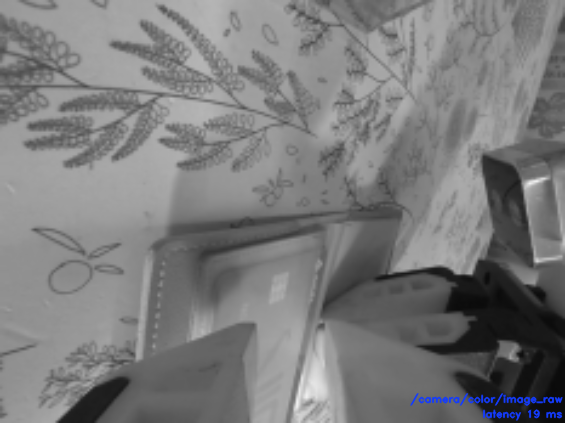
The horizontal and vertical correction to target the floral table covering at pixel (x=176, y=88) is 0.03 metres to the left and 0.06 metres up.
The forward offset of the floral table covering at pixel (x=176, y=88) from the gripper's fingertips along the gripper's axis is 0.02 metres.
